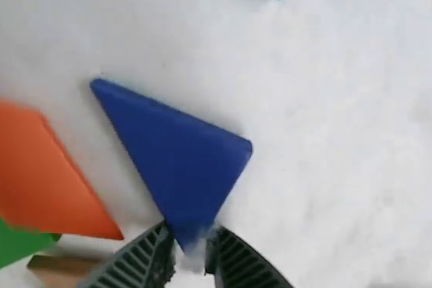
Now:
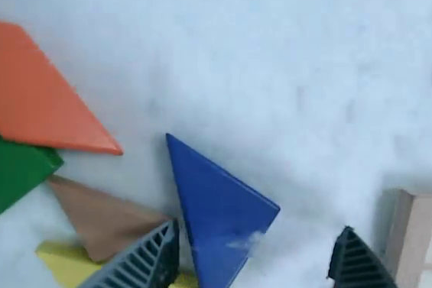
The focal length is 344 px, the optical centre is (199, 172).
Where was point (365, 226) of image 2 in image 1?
out of view
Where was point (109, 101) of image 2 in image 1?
[118, 185]
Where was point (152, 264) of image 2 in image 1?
on the gripper
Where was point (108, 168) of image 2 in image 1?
[107, 240]
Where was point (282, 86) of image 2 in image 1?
[295, 199]
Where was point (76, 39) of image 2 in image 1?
[92, 125]
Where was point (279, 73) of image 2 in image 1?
[295, 188]
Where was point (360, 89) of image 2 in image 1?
[372, 214]
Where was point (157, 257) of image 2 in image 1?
on the gripper
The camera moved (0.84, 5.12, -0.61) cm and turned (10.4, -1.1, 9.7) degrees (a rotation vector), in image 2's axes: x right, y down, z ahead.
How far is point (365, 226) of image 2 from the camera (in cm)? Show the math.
Same point in image 1: out of view, so can't triangulate
Estimated depth ~ 13.1 cm
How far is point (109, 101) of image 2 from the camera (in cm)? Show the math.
Same point in image 1: (118, 185)
Lens distortion: small
With the camera's turn undone = (118, 185) rotated by (-10.4, 1.1, -9.7) degrees = (132, 262)
Disparity in y = 262 - 101 = 161 px
Pixels from centre = 262 - 172 = 90 px
Depth = (focal length * move down - pixels from centre * move ahead) / disparity = (344 * 5.12 - 90 * (-0.61)) / 161 = (1761.28 - (-54.9)) / 161 = 1816.18 / 161 = 11.3 cm
